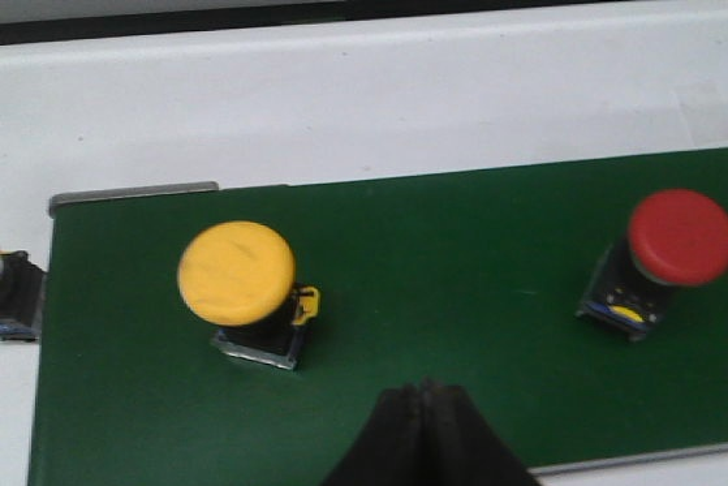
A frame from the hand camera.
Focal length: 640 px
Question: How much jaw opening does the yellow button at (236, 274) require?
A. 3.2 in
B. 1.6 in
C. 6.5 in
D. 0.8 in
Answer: B

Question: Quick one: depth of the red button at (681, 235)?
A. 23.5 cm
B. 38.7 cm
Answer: A

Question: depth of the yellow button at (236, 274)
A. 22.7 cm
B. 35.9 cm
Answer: A

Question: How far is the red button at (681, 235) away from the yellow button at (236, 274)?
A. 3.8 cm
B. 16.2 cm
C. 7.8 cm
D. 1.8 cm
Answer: B

